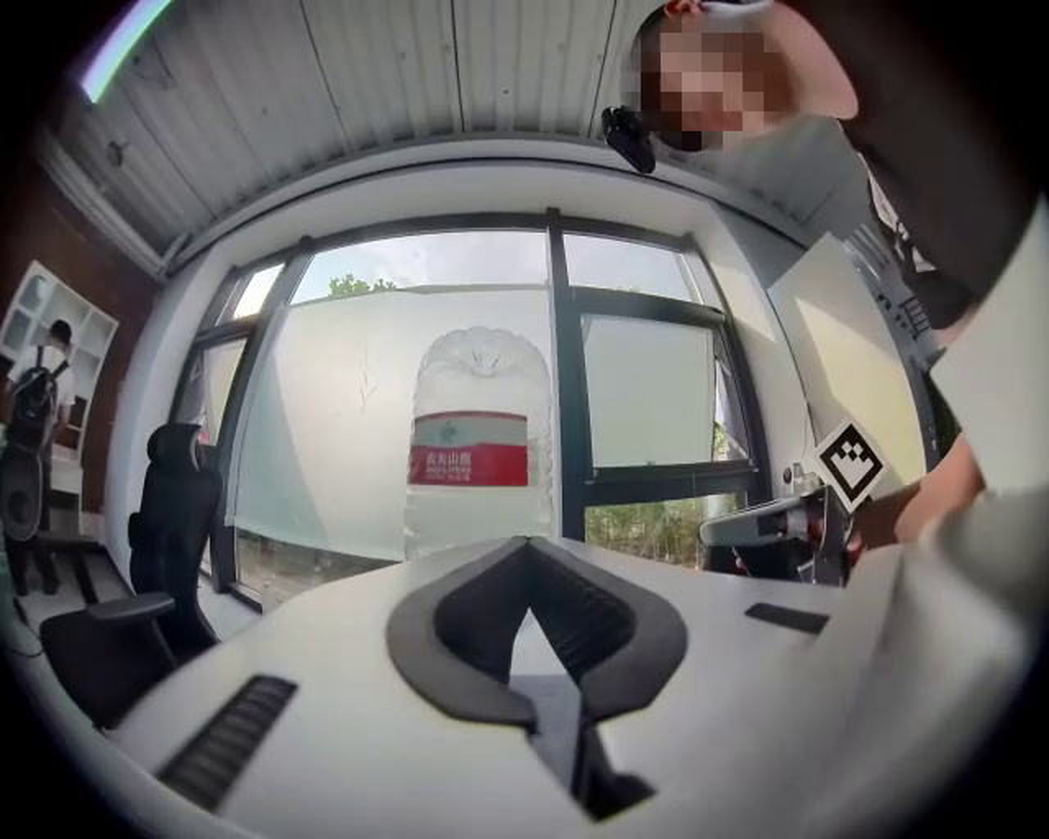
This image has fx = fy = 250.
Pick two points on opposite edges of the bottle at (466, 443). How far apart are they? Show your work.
Actual size ≈ 20.8 cm
Endpoints: (410, 443), (549, 443)
Apparent size = 549 − 410 = 139 px
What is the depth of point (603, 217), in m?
1.204
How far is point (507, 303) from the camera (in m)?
1.086
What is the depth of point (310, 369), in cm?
97.7
